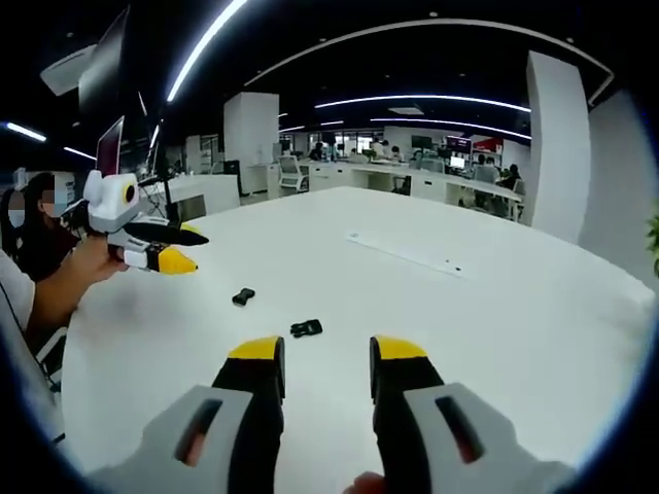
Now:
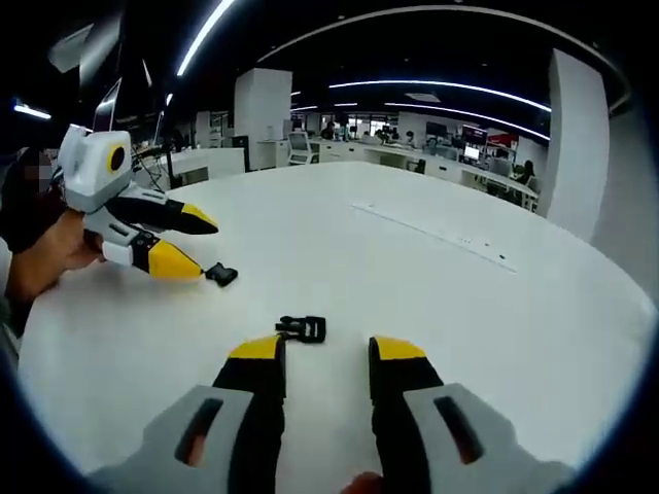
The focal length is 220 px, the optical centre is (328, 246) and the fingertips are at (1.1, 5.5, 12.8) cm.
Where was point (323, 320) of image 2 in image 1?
[320, 323]
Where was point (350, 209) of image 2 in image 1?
[339, 241]
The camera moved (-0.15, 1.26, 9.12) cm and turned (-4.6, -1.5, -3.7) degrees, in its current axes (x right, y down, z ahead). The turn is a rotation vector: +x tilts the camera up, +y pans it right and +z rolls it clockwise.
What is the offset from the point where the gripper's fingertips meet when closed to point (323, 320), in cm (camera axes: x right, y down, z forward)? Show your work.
Same point in image 1: (320, 323)
Lens distortion: too large to triangulate
Depth by eye ≈ 13.7 cm
Right of the camera ≈ -0.3 cm
Down from the camera ≈ 4.8 cm
From the fingertips = (right, down, depth) − fingertips = (-0.3, 4.8, 13.7) − (1.1, 5.5, 12.8) = (-1.4, -0.7, 0.9) cm
Would closing now pinch that exact spot? maybe
